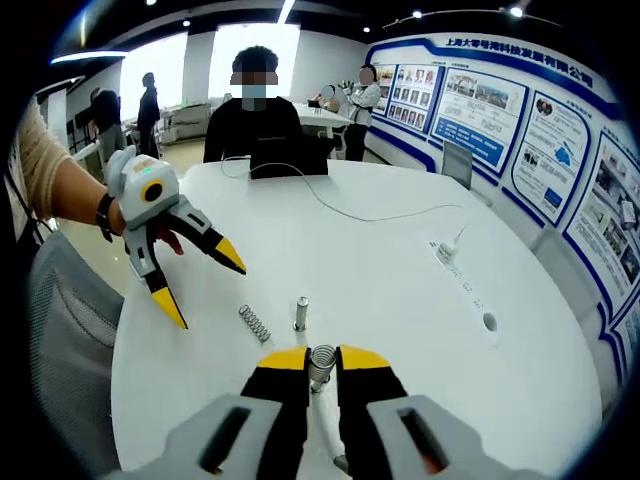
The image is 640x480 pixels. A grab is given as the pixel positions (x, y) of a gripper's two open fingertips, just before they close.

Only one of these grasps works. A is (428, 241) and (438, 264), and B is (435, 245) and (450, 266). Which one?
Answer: B

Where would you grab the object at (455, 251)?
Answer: [[431, 254], [458, 255]]

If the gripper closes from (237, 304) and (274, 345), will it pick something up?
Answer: Yes

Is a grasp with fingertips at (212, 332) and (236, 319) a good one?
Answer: No

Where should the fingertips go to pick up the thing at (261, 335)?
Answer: [[242, 332], [265, 317]]

